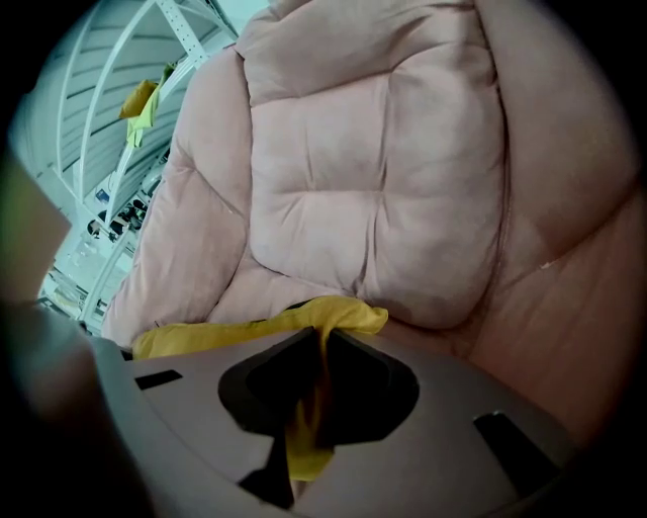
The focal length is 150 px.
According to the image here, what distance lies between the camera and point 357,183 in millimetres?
168

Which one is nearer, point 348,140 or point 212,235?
point 348,140

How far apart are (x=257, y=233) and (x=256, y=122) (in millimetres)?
189

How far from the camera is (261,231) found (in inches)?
9.75

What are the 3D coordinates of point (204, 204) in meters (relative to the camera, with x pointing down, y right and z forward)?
(-0.084, -0.205, 0.213)

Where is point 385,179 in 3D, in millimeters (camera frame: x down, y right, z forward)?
(-77, 62, 142)

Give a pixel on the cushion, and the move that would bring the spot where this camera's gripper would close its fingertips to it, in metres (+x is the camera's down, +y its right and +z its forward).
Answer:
(251,299), offset (0.025, -0.120, 0.135)

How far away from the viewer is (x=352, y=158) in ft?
0.496

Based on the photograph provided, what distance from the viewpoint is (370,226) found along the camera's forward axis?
0.532ft

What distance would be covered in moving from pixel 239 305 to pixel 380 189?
276 millimetres

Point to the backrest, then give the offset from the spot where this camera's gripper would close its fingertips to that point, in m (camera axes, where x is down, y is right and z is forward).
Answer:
[374, 182], offset (-0.132, 0.061, 0.048)

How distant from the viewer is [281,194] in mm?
218

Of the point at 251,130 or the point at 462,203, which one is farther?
the point at 251,130

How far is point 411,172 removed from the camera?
0.112 metres

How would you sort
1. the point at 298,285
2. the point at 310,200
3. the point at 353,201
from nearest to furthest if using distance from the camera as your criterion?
the point at 353,201
the point at 310,200
the point at 298,285

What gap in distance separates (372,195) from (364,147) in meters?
0.054

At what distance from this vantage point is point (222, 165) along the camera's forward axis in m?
0.211

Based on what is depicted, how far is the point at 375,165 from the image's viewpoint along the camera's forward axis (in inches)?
5.57

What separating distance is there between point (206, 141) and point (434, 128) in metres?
0.317
